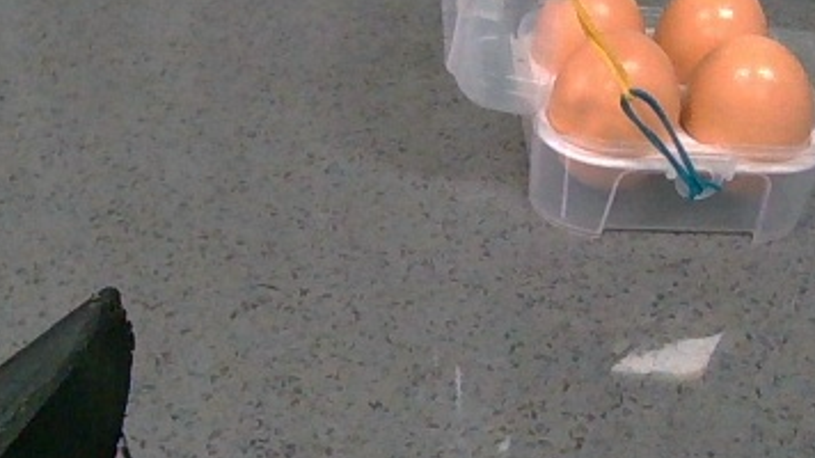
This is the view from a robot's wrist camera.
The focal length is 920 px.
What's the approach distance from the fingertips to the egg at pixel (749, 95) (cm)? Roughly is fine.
18 cm

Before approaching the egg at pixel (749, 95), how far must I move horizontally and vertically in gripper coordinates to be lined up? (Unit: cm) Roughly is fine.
right by 9 cm / down by 6 cm

